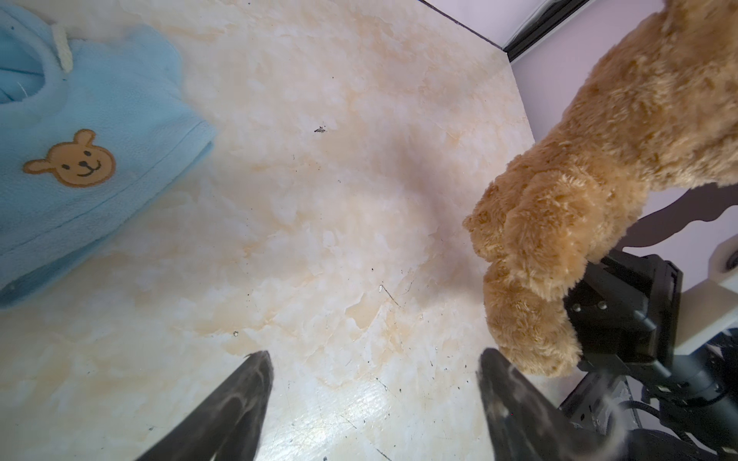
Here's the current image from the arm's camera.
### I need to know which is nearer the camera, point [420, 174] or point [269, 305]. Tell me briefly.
Closer: point [269, 305]

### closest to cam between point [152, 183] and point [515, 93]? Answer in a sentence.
It's point [152, 183].

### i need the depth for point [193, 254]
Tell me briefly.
Somewhere near 20 cm.

